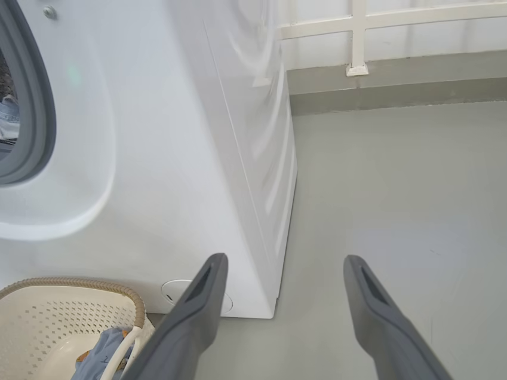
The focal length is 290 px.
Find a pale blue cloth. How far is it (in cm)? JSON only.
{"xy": [6, 116], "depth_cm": 36.9}
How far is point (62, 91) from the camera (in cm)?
24.7
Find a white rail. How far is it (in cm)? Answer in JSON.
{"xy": [354, 36], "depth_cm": 86.6}
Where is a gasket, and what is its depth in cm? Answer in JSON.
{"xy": [34, 120], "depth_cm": 26.8}
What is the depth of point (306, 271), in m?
0.53
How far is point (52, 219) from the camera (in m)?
0.37
